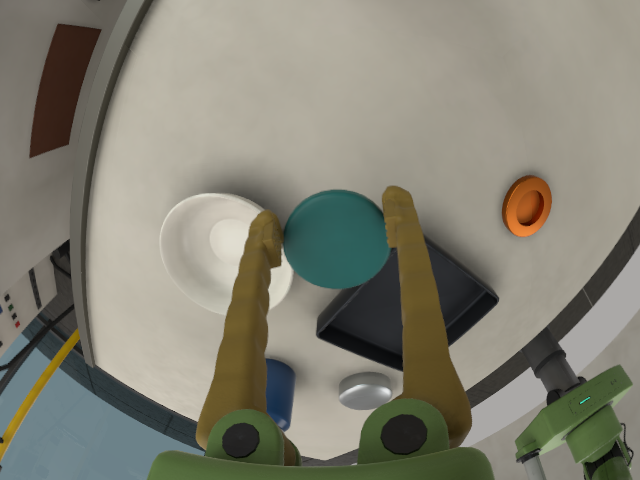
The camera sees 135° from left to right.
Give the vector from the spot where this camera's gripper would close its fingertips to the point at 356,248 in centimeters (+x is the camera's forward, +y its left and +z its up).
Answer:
(0.5, -1.7, -2.1)

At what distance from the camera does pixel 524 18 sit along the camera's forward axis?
0.536ft

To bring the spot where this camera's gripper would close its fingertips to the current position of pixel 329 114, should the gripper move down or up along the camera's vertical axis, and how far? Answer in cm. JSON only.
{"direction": "up", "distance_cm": 10.5}

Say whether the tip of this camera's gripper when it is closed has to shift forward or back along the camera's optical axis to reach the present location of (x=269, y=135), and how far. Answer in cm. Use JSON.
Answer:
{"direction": "forward", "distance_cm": 7.8}

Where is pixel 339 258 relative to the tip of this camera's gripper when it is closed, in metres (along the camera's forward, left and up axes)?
(0.009, -0.006, -0.028)

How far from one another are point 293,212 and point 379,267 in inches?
2.76

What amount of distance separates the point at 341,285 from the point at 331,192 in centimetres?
6.9

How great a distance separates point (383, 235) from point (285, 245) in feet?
0.21

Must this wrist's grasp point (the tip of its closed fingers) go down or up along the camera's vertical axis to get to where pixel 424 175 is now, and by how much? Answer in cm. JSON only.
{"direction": "up", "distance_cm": 5.2}

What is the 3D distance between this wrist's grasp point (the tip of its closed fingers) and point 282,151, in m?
0.12

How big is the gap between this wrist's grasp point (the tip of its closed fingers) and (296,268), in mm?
45

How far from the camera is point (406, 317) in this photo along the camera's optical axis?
76 mm

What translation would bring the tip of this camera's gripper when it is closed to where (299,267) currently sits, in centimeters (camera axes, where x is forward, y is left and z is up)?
(1.4, 2.1, -3.4)

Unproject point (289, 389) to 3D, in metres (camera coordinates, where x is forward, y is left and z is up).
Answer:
(0.376, 0.047, -0.233)

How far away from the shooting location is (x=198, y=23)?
0.19m

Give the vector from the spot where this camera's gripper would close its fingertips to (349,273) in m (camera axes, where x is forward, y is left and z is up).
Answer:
(0.015, -0.013, -0.039)

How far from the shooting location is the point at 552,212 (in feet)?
0.88

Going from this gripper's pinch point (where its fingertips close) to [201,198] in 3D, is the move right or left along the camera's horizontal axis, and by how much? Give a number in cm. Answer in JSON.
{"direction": "left", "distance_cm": 11.8}

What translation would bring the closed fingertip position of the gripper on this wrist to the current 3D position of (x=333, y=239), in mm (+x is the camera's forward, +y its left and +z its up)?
(3, -2, -15)

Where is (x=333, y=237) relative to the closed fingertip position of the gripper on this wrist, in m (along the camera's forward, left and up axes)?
(0.002, -0.002, -0.013)
